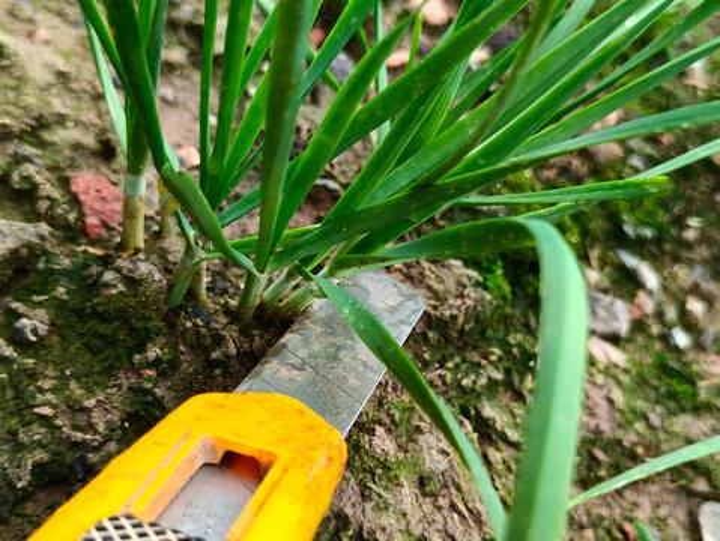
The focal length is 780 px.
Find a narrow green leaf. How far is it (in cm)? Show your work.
Pixel: (335, 123)
Edges: (275, 238), (411, 15)
Apparent span = √((411 − 275)² + (238 − 15)²) = 261 px
Physical span ≈ 5.2 cm
Depth = focal length × physical span / apparent span = 780 × 5.2 / 261 = 15.5 cm
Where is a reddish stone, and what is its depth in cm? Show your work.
Pixel: (98, 203)
Edges: (86, 173), (107, 232)
Apparent span = √((107 − 86)² + (232 − 173)²) = 63 px
Physical span ≈ 1.7 cm
Depth = focal length × physical span / apparent span = 780 × 1.7 / 63 = 21.0 cm
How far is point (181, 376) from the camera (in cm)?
19.7
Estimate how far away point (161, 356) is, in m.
0.195
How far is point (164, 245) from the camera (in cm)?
21.4
